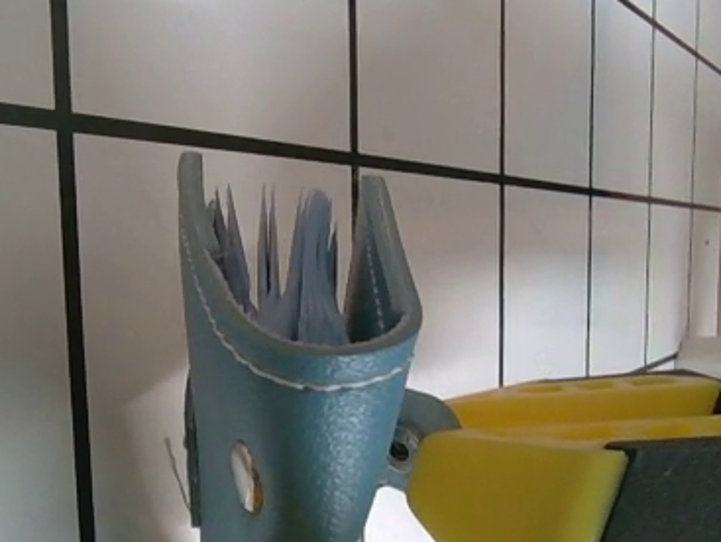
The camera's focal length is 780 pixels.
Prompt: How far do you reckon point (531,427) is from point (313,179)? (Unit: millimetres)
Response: I get 100 mm.

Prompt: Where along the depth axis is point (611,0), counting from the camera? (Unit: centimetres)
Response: Approximately 41.9 cm.

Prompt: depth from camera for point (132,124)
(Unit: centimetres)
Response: It's 16.6 cm away.

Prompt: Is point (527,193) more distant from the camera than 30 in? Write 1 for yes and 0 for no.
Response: 0

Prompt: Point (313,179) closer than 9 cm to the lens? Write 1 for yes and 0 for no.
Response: 0

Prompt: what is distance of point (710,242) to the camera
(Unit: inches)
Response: About 24.0 in.

